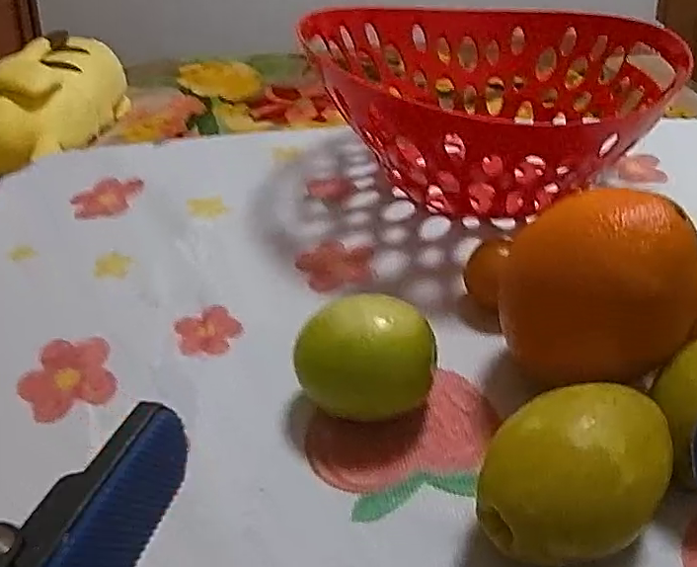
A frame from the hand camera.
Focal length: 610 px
hey which is further back, the flowered tablecloth at <251, 566> or the yellow plush toy at <46, 102>
A. the yellow plush toy
B. the flowered tablecloth
Answer:
A
Out of the surface at <567, 43> and the surface at <199, 46>, which is closer in?
A. the surface at <199, 46>
B. the surface at <567, 43>
Answer:
B
Find the distance between the surface at <110, 518> and the camera.
A. 3.3 inches
B. 0.7 inches
C. 1.5 inches
Answer:
A
